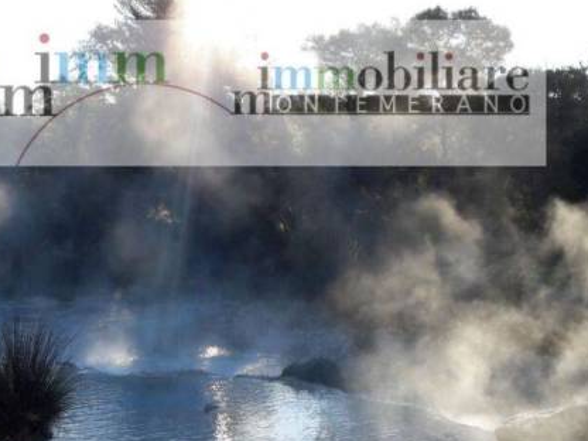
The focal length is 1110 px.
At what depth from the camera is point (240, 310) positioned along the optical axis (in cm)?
1516

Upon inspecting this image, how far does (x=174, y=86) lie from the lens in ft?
50.7

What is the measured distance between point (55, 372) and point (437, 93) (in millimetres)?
7169

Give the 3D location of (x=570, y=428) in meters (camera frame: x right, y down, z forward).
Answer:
(1.98, 1.49, 7.94)

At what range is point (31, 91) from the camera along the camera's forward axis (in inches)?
594

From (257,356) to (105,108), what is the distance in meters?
4.54

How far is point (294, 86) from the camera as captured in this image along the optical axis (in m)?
14.3

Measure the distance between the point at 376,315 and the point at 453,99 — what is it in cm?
294

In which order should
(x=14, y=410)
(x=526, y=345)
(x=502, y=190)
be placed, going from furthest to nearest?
(x=502, y=190) → (x=526, y=345) → (x=14, y=410)

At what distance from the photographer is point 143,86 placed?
15421 millimetres

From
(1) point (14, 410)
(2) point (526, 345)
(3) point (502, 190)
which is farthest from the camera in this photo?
(3) point (502, 190)

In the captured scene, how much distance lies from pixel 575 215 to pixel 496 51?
2599mm

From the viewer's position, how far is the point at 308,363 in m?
11.5

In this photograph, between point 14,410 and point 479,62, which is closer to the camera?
point 14,410

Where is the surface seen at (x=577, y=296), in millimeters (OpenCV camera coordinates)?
(3455, 927, 13624)

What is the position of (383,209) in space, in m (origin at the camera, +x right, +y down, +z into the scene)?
(1.26, -0.15, 15.66)

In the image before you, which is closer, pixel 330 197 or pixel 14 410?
pixel 14 410

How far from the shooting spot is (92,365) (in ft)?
40.9

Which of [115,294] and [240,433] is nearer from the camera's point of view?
[240,433]

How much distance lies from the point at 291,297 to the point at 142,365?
3.29m

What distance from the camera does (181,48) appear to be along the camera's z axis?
51.2 feet

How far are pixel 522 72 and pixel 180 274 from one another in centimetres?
568

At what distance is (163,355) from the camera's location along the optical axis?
43.8 feet
